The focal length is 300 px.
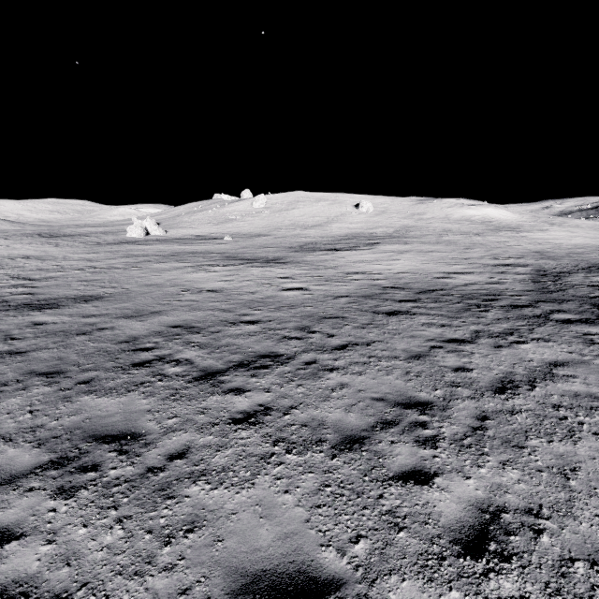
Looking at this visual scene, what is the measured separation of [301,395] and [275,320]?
17.2ft

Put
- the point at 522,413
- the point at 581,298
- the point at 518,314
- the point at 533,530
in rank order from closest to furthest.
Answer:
the point at 533,530, the point at 522,413, the point at 518,314, the point at 581,298

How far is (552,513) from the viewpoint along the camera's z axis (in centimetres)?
406

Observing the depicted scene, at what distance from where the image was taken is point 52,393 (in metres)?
7.07

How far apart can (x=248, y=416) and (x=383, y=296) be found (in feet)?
35.0

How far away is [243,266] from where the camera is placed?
2372cm

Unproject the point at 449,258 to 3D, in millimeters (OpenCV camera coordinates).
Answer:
(13025, -3530, 25969)

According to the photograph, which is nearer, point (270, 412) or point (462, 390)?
point (270, 412)

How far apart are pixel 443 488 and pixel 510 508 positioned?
0.84m

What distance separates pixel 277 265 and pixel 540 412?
19624mm

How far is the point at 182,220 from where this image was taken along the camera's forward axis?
219 feet

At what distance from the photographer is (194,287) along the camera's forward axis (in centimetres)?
1742

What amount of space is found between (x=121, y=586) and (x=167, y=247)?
37.5 m

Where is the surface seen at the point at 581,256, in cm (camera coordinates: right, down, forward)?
(2529, -382, 2684)

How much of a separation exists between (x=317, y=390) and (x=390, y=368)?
88.5 inches

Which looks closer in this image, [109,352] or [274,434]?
[274,434]

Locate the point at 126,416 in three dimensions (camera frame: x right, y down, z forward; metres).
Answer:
(-3.57, 2.43, 6.19)

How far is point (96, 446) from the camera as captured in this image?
17.7 feet

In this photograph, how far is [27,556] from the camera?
3.64m

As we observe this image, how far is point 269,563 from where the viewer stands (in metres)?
3.52

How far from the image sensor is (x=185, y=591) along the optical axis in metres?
3.28

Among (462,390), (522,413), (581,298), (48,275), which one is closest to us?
(522,413)

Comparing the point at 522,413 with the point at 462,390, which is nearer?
the point at 522,413
